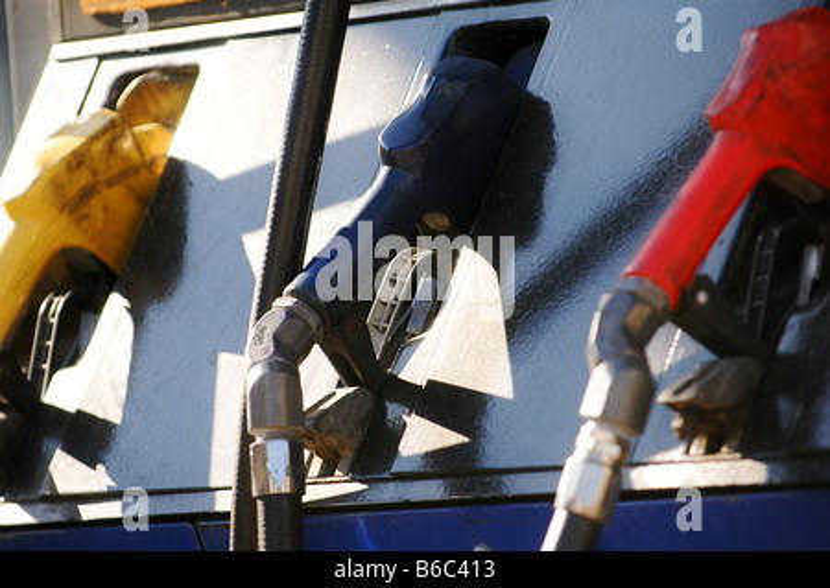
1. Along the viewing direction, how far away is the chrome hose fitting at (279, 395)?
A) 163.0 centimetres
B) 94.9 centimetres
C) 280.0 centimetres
A)
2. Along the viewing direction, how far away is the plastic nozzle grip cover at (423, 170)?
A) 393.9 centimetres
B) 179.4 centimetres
B)
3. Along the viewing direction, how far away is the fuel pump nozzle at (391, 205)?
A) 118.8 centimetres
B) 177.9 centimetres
B)
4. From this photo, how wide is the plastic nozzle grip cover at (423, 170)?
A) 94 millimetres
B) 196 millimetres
A)
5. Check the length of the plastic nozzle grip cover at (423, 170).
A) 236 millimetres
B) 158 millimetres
A)
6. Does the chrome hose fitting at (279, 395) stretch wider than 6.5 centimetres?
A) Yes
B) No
B)
